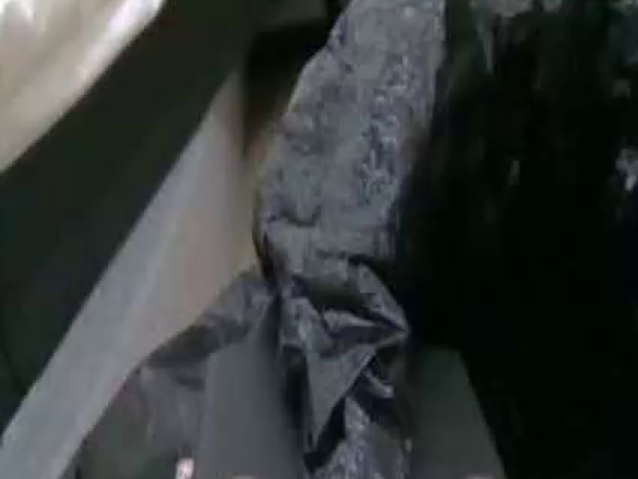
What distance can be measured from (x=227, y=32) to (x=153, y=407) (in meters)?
0.643

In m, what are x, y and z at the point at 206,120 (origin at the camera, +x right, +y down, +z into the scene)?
(-0.112, -0.087, 0.727)

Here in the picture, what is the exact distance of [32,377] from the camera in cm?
44.1

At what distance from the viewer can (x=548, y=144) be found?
170 millimetres

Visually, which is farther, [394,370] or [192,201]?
[192,201]

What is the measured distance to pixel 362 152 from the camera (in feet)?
0.412

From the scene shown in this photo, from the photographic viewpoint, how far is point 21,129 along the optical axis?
379 millimetres

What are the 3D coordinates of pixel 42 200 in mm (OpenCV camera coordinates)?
(-173, -18, 450)

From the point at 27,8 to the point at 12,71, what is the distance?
0.023 m

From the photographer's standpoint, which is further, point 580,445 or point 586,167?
point 580,445

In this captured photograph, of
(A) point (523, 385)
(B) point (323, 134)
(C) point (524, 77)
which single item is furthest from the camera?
(A) point (523, 385)

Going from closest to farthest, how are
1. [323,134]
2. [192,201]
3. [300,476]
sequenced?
[300,476] < [323,134] < [192,201]

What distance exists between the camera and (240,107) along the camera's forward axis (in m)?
1.085

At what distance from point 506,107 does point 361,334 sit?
0.066m

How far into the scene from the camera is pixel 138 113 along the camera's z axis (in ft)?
1.871

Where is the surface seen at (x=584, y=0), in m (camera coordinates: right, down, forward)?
(0.055, -0.037, 0.163)

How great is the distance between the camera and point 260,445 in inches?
4.12

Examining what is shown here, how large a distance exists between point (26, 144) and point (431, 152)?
1.034 feet

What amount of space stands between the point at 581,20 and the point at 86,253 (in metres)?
0.401

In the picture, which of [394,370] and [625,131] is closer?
[394,370]

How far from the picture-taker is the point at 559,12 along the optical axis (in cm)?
15.9

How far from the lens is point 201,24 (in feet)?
2.247

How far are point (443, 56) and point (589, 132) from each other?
5.3cm
